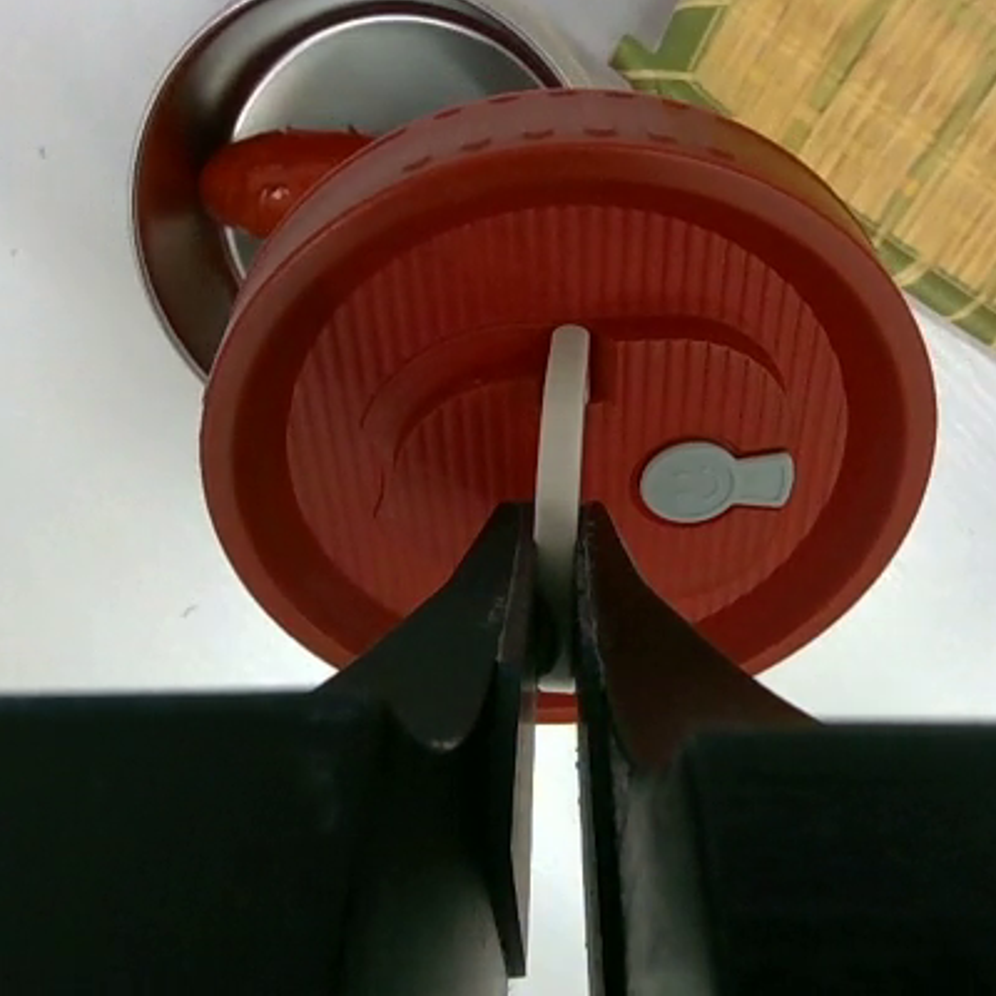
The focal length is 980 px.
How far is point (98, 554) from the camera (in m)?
0.301
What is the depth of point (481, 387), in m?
0.144
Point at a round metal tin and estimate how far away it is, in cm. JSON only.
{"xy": [352, 43], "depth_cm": 25.3}
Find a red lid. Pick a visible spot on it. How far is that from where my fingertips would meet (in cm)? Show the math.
Where the fingertips would meet: pixel (551, 525), depth ≈ 14.9 cm
Red lid: pixel (369, 424), depth ≈ 15.1 cm
Ahead = object depth − fingertip depth = 15.1 − 14.9 = 0.2 cm
Right of the fingertips ≈ -2.8 cm
Down from the fingertips ≈ -1.5 cm
Straight-line distance = √(ahead² + right² + down²) = √(0.2² + (-2.8)² + (-1.5)²) = 3.2 cm
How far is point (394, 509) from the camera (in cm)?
15.8
